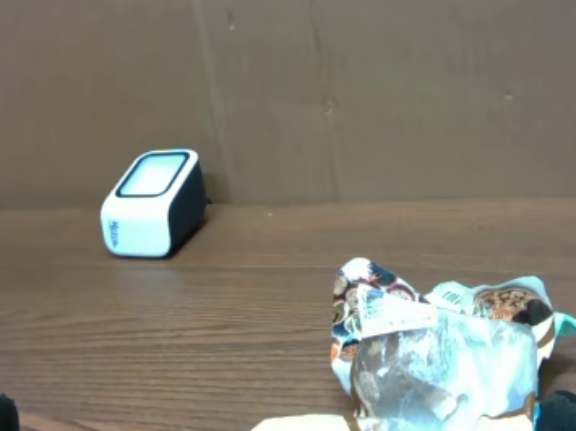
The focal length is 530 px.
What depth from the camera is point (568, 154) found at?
56.2 centimetres

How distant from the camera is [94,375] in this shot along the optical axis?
41.2cm

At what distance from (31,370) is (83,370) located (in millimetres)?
49

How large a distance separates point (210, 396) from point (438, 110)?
39.2 cm

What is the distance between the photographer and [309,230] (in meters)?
0.592

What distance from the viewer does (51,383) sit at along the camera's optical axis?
0.412 m

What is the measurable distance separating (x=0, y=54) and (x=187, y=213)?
384mm

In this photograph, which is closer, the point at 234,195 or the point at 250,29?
the point at 250,29

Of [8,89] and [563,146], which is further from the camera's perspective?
[8,89]

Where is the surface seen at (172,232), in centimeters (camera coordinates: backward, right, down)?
(-58.2, -12.7, 1.9)

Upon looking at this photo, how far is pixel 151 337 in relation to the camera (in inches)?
17.60

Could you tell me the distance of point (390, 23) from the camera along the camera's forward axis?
55.9 cm

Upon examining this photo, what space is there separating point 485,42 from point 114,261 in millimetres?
465

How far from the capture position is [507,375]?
28.6cm

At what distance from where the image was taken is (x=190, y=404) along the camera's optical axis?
367mm

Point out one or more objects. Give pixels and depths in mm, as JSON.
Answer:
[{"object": "cardboard wall", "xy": [503, 46], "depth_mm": 536}]

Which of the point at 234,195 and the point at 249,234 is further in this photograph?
the point at 234,195

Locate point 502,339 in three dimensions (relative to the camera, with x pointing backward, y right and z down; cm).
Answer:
(-29.8, 12.2, 7.1)
